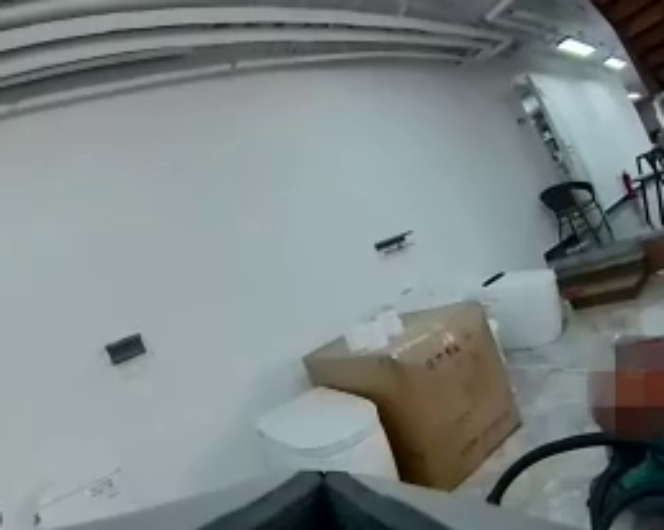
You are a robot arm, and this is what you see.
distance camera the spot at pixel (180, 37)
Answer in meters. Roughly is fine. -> It's 1.84 m away.
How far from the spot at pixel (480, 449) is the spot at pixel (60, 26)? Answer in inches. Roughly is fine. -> ~104 in
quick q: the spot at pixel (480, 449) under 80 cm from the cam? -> no
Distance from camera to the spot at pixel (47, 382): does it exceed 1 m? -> yes
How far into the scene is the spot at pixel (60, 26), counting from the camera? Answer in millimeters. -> The depth is 1400 mm.
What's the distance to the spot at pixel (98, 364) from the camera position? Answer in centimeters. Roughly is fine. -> It's roughly 163 cm from the lens.
